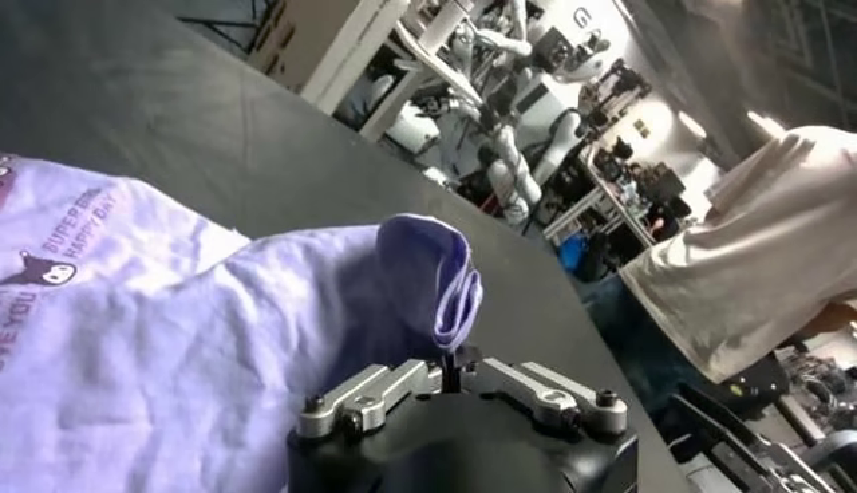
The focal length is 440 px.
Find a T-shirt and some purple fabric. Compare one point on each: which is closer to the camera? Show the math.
T-shirt: pixel (733, 283), depth ≈ 100.6 cm
Purple fabric: pixel (177, 327), depth ≈ 23.4 cm
Compare the depths: 23.4 < 100.6
Answer: purple fabric
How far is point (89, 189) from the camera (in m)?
0.256
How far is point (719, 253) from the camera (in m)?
1.020
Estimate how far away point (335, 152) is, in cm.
51.0
